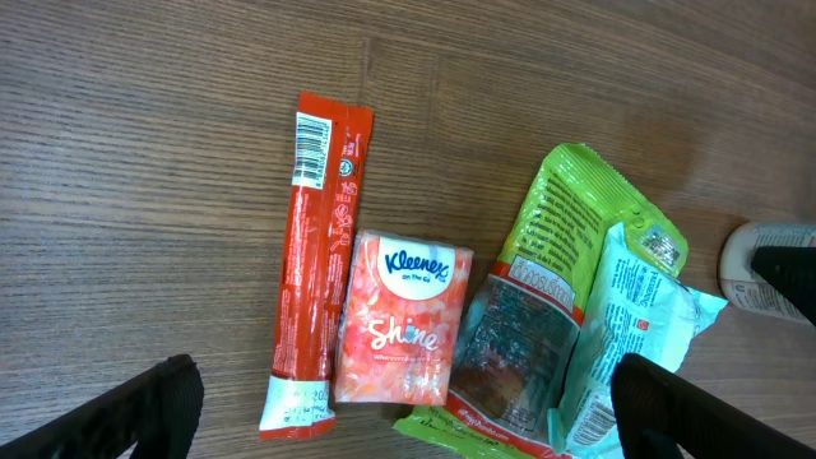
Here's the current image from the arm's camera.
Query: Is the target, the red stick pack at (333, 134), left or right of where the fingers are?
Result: left
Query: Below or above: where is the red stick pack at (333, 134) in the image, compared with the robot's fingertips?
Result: above
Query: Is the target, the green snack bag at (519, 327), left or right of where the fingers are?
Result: right
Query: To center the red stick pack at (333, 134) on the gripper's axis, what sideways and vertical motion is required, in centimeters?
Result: 3.4 to the left; 2.9 up
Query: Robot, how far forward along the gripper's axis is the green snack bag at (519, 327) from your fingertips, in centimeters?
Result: 9.4
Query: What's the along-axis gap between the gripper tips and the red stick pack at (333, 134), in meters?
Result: 0.116
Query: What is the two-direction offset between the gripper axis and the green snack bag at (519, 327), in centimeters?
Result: 5.6 to the right; 6.2 down
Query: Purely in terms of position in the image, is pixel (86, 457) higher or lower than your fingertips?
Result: lower
